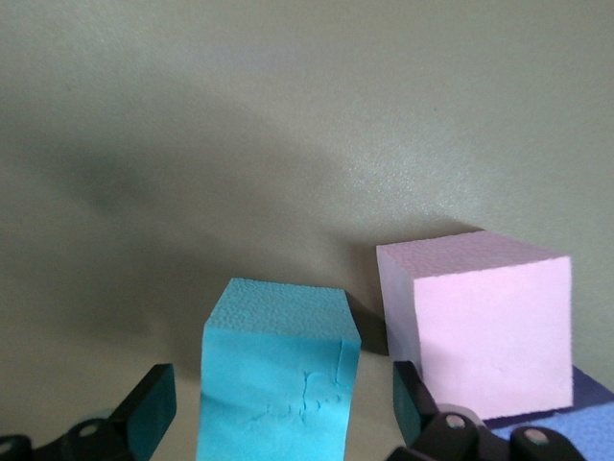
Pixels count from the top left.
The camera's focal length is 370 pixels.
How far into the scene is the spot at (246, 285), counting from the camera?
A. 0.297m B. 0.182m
B
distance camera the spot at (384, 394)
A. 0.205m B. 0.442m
A
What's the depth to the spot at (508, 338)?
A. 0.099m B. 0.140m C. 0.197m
B
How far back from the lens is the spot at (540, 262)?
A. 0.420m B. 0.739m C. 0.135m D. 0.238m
C
